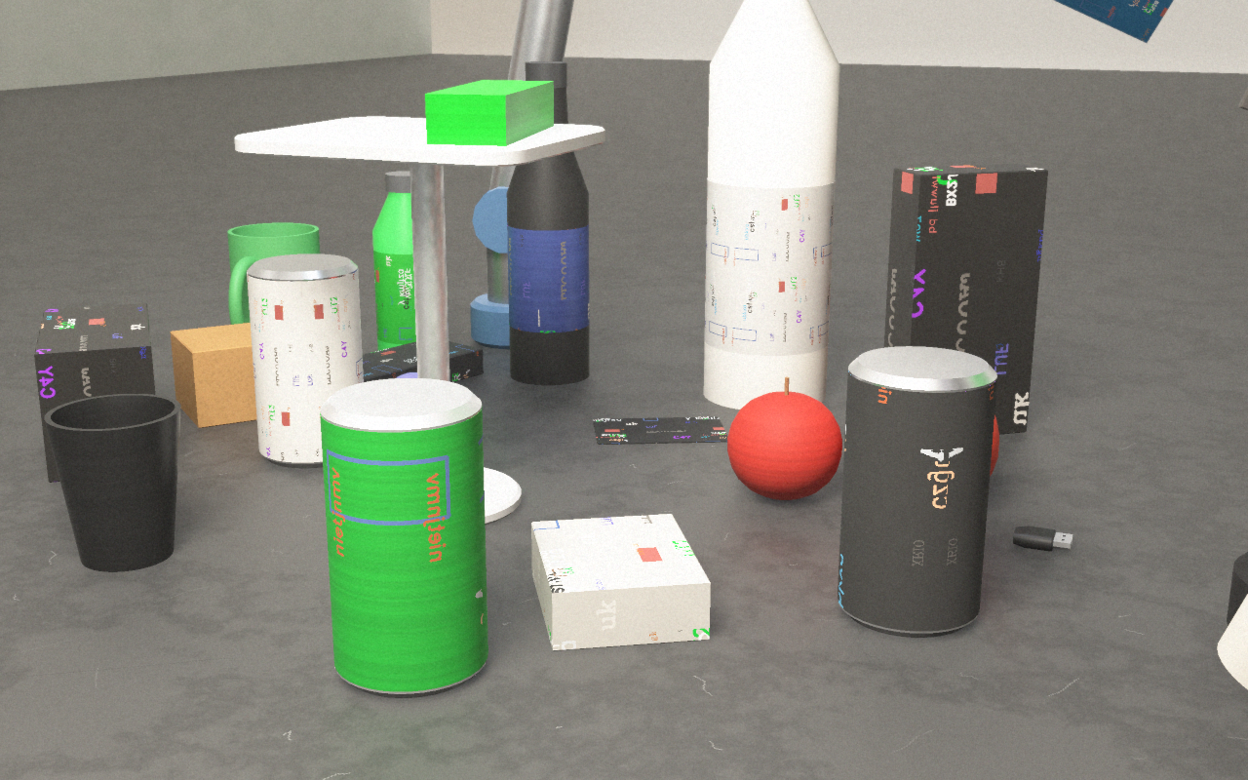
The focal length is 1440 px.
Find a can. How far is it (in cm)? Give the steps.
Pixel: (916, 489)
Edges: (904, 635), (924, 348)
Span in the image = sqrt((924 - 904)^2 + (635 - 348)^2) = 288 px
True span: about 13.1 cm
Distance from the camera = focal length * true span / span in the image = 1440 * 13.1 / 288 = 65.5 cm
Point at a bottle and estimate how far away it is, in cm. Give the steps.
Pixel: (549, 258)
Edges: (508, 268), (588, 268)
Span in the image = 588 - 508 = 80 px
True span: about 5.8 cm
Distance from the camera = focal length * true span / span in the image = 1440 * 5.8 / 80 = 104.4 cm
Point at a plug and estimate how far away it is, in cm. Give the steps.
Pixel: (1041, 538)
Edges: (1014, 535), (1072, 543)
Span in the image = sqrt((1072 - 1014)^2 + (543 - 535)^2) = 59 px
True span: about 2.9 cm
Distance from the camera = focal length * true span / span in the image = 1440 * 2.9 / 59 = 70.8 cm
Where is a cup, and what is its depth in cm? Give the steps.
Pixel: (119, 477)
Edges: (112, 395), (112, 571)
Span in the image = 571 - 395 = 176 px
True span: about 9.4 cm
Distance from the camera = focal length * true span / span in the image = 1440 * 9.4 / 176 = 76.9 cm
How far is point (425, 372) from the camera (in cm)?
79.0
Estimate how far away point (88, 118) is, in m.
3.09
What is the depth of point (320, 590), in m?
0.70
